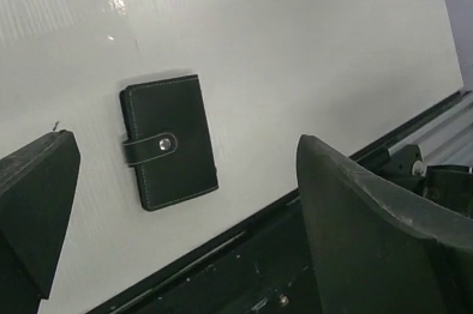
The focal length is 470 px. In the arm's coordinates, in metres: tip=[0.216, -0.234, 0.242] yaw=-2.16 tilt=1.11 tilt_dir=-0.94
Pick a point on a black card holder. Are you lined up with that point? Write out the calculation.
Black card holder: at (168, 151)
Going straight down, the gripper lands at: (14, 140)
Error right in the picture ~ 0.122 m
Error up in the picture ~ -0.008 m
Picture right, in the arm's axes = (cos(yaw), sin(yaw)) = (cos(-2.16), sin(-2.16)) = (-0.556, -0.831)
Picture up, in the arm's axes = (-sin(yaw), cos(yaw)) = (0.831, -0.556)
Move = error right * picture right + error up * picture up = 0.122 * (-0.556, -0.831) + (-0.008) * (0.831, -0.556) = (-0.074, -0.097) m
Target = tip + move = (0.216, -0.234) + (-0.074, -0.097) = (0.142, -0.331) m
Distance to move = sqrt((-0.074)**2 + (-0.097)**2) = 0.122 m
Lined up (within 0.02 m)? 0.122 >= 0.02, so no
